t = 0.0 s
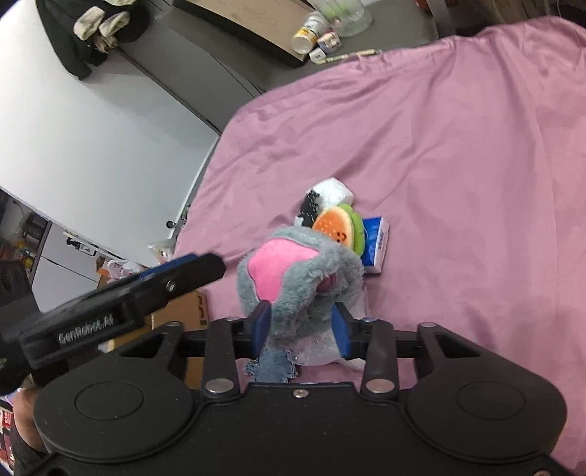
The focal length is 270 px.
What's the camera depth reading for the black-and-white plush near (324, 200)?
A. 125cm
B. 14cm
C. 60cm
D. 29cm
D

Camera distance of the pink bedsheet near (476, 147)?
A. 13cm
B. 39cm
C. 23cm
C

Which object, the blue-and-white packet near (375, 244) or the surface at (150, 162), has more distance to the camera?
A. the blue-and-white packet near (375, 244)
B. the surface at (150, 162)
B

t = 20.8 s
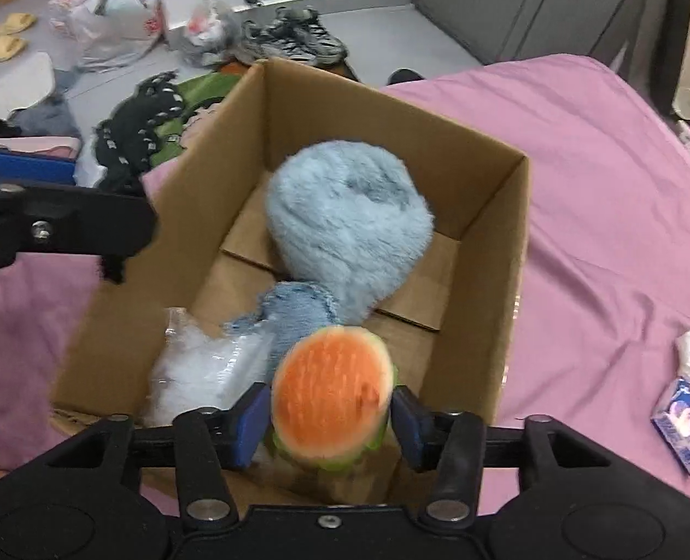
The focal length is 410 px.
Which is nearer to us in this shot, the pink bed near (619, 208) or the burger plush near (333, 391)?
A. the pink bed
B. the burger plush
B

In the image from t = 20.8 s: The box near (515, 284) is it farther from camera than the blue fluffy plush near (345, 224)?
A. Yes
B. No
B

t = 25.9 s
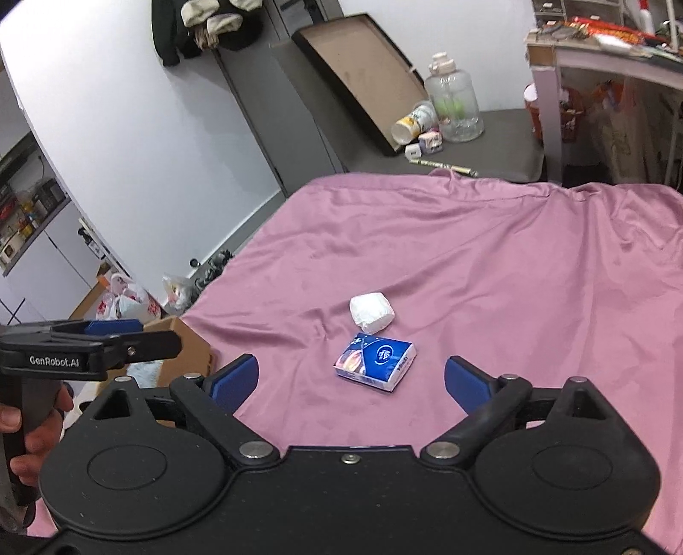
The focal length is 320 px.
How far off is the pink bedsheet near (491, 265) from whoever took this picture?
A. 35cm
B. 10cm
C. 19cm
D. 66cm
A

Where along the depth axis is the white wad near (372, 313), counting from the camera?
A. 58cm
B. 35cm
B

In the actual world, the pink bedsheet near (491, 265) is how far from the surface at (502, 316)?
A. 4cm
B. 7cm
B

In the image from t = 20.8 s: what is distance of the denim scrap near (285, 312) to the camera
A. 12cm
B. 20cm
B

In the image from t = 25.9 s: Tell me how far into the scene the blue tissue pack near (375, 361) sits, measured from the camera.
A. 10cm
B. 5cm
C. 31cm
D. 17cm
C

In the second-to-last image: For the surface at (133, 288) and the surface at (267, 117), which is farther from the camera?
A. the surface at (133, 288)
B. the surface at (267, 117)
B

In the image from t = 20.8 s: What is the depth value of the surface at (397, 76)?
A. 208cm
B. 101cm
B

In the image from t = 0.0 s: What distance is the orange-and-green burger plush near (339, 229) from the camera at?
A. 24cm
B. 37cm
A

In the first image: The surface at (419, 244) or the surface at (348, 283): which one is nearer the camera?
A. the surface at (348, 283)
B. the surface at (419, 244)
A

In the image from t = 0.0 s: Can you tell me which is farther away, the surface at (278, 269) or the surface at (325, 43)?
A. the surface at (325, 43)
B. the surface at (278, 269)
A

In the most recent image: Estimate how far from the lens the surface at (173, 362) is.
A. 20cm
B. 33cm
B

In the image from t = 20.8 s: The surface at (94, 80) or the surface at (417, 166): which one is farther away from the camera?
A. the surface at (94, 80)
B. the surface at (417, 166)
A

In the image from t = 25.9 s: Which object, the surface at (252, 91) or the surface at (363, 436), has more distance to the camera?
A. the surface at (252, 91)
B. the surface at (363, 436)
A

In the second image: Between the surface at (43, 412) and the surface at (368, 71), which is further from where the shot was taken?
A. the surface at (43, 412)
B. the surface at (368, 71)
B

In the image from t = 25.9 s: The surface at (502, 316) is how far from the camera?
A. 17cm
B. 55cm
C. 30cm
C

